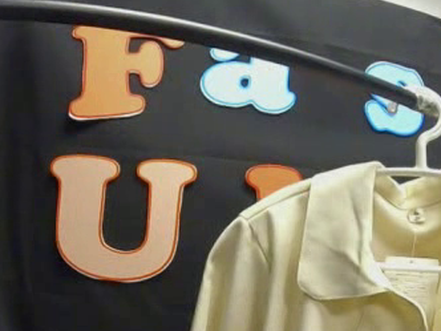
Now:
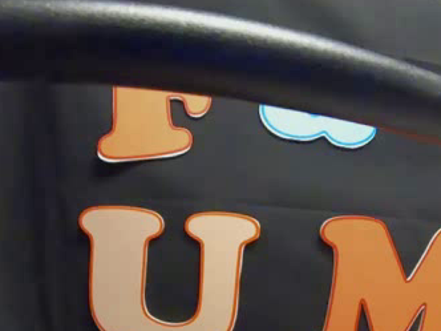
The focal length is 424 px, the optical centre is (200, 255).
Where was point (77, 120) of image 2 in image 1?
[52, 86]
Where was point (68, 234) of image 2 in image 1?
[39, 180]
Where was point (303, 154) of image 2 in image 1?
[234, 118]
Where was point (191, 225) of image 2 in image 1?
[142, 169]
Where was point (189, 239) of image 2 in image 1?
[139, 181]
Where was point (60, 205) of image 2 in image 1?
[34, 156]
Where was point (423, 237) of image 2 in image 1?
hidden
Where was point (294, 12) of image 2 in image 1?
[235, 8]
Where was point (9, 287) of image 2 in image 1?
out of view
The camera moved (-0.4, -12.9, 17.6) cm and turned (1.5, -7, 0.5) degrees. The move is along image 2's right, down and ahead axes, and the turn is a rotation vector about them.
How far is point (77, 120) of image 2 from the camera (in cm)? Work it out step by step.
In image 1: (52, 86)
Lens distortion: too large to triangulate
Depth ~ 80.1 cm
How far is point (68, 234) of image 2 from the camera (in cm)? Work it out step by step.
In image 1: (39, 180)
Lens distortion: too large to triangulate
Depth ~ 82.1 cm
